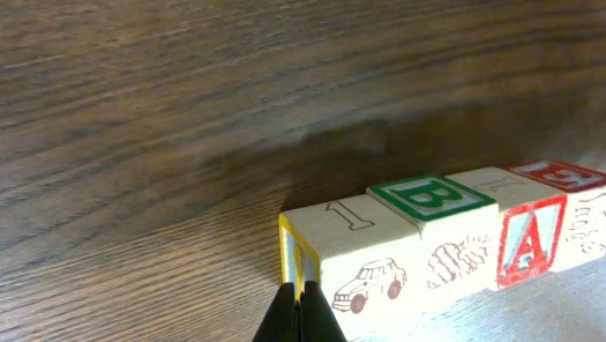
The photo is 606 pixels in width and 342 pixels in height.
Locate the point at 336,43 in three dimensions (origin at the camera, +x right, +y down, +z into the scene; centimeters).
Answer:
(1.0, -3.7, 10.8)

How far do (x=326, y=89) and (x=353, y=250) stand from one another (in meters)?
0.05

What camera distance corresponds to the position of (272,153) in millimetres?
109

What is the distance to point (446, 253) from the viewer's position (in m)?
0.10

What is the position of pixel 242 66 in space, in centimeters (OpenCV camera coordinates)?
(-1.6, -2.8, 9.9)

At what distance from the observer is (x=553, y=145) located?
0.536 feet

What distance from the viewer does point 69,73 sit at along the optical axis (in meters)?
0.08

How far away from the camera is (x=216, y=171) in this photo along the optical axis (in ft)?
0.34

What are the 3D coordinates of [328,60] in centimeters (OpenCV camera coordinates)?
(0.7, -3.2, 10.8)

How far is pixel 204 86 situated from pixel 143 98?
1.5 cm

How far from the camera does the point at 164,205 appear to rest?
3.95 inches

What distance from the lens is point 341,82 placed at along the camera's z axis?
0.11 meters

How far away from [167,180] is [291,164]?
35mm

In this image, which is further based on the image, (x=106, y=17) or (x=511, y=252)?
(x=511, y=252)

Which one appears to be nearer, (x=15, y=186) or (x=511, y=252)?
(x=15, y=186)

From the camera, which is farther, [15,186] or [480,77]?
[480,77]

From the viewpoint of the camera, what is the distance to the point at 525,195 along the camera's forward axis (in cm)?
11.9

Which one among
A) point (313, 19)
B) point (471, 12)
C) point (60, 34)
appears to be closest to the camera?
point (60, 34)

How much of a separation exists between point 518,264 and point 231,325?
95 millimetres

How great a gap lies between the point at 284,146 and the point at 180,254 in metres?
0.04

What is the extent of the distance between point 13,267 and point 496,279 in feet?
0.44

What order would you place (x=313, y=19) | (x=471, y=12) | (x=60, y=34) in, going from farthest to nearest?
(x=471, y=12)
(x=313, y=19)
(x=60, y=34)

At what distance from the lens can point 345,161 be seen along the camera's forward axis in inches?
4.74
